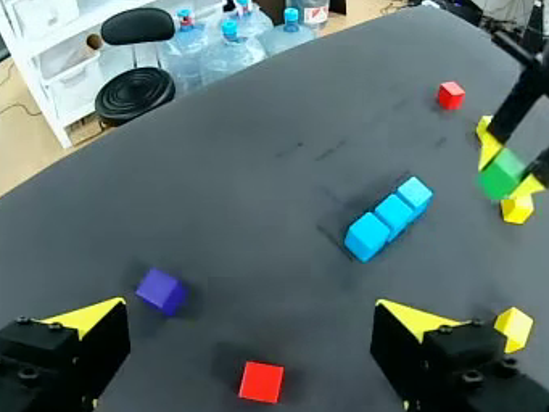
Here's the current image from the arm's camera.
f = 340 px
<question>Tell me the distance between the camera and the spot at pixel (168, 131).</question>
<answer>0.428 metres</answer>
<question>Compute the depth of the spot at pixel (390, 29) in camera coordinates.</question>
<answer>0.592 metres</answer>
<question>I want the one farther from the camera, the spot at pixel (42, 68) or the spot at pixel (421, 266).</question>
<answer>The spot at pixel (42, 68)</answer>
